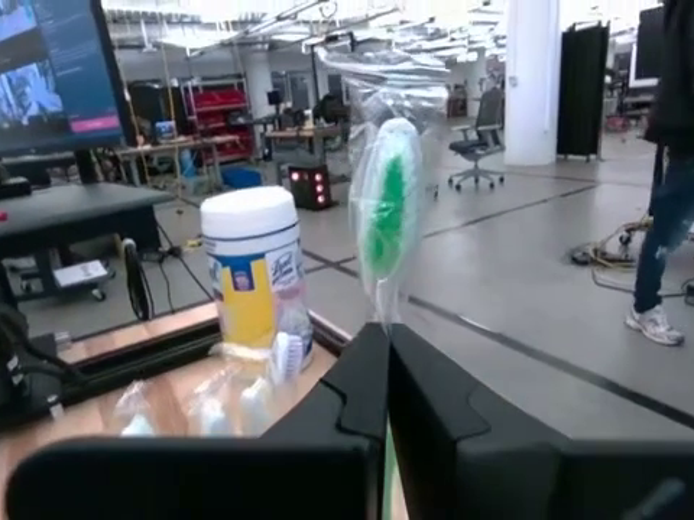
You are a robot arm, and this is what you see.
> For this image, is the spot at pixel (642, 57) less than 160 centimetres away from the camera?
No
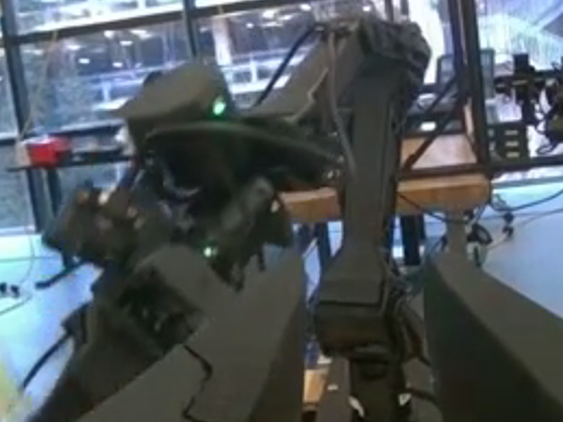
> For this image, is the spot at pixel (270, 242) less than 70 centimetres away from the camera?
Yes
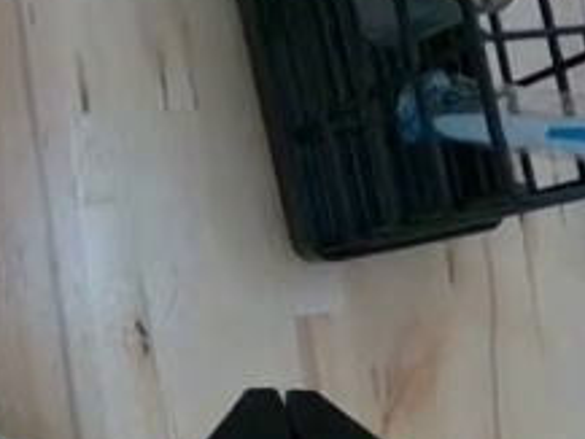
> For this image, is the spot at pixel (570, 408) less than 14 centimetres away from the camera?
No
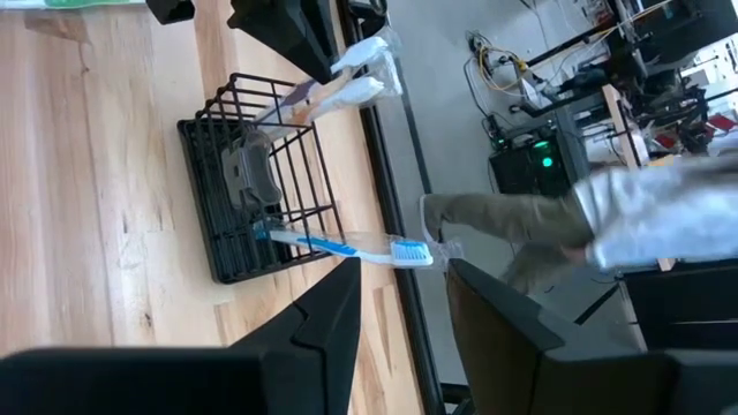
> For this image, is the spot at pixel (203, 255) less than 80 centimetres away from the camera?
Yes
